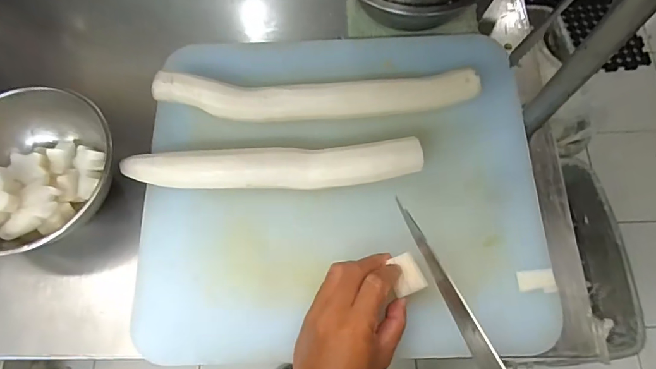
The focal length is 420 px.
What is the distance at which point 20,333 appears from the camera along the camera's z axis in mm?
432

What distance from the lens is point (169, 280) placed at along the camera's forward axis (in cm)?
39.0

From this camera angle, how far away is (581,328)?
1.320ft

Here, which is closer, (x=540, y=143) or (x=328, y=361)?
(x=328, y=361)

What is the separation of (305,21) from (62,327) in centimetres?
88.6

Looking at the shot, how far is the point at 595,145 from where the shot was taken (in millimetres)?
1371

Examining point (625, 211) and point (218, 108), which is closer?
point (218, 108)

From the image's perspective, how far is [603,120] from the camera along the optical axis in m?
1.37

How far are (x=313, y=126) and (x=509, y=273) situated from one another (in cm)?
24.6

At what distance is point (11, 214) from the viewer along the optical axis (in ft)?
1.36

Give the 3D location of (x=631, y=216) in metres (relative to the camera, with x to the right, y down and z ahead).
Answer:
(0.984, 0.103, 1.360)

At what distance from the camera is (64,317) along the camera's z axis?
43.2 centimetres

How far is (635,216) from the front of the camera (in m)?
1.36

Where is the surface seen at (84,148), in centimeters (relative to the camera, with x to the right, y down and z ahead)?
(-26.7, -3.9, 45.9)

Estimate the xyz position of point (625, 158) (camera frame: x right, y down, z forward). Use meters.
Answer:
(0.963, -0.083, 1.359)

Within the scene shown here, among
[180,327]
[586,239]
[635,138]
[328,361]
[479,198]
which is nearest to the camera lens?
[328,361]

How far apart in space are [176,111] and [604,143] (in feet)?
4.61

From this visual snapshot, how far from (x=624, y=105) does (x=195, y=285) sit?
146.0 cm

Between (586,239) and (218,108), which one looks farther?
(586,239)

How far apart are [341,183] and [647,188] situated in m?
1.39

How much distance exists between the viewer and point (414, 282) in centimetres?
36.4

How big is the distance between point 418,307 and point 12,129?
455 millimetres

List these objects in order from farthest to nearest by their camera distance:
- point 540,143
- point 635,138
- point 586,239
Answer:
point 635,138
point 586,239
point 540,143
